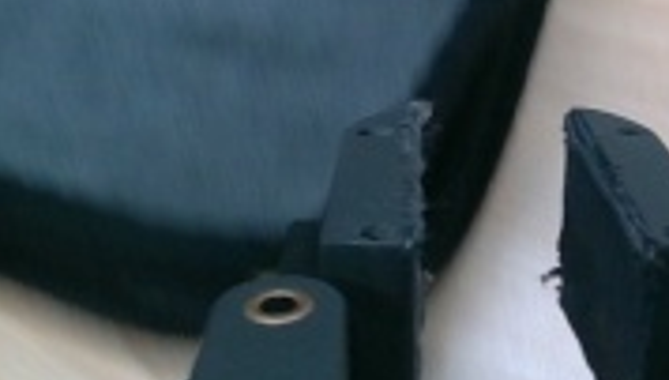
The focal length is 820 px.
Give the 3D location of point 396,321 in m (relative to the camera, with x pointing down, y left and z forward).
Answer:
(0.012, -0.006, 0.077)

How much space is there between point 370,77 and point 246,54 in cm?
3.3

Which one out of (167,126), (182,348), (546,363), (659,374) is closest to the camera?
(659,374)

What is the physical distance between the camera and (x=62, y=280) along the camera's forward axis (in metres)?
0.179

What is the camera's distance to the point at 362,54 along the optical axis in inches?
7.35

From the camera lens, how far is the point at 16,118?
0.667ft

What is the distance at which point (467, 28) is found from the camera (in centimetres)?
17.6

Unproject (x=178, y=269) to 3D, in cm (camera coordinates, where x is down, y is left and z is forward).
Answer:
(1.5, 3.0, 16.7)

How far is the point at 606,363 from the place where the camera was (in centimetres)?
8.3

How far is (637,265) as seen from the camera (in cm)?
7.3

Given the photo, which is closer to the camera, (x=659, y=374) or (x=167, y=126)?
(x=659, y=374)

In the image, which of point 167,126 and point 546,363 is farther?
point 167,126

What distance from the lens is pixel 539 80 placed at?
0.587 feet

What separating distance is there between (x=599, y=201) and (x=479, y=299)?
0.247 ft

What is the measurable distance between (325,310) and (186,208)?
0.109 metres

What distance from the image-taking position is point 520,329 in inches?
5.94

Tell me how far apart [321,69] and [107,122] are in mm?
51

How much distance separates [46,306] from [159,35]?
0.229 ft

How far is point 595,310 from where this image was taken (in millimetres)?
86

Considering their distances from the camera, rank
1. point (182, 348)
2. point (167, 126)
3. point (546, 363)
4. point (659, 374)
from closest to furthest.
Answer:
point (659, 374), point (546, 363), point (182, 348), point (167, 126)

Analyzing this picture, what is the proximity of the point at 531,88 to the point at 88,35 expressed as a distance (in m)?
0.113

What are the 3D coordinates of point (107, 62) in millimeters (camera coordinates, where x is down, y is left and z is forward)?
(-32, 55, 207)
